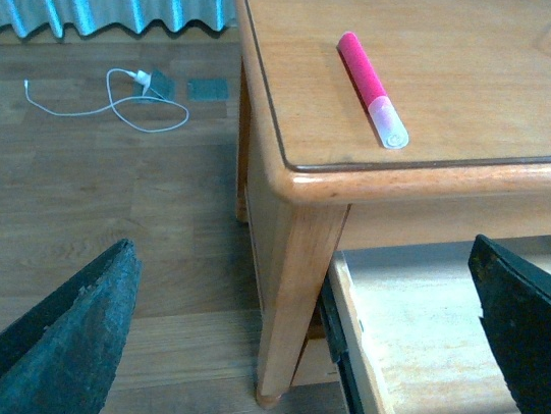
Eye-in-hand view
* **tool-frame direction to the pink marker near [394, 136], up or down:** Down
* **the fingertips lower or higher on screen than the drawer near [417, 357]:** Higher
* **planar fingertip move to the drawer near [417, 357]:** 132 millimeters to the right / 257 millimeters down
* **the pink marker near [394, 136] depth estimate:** 261 millimeters
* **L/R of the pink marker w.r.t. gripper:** Right
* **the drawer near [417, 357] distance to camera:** 363 millimeters
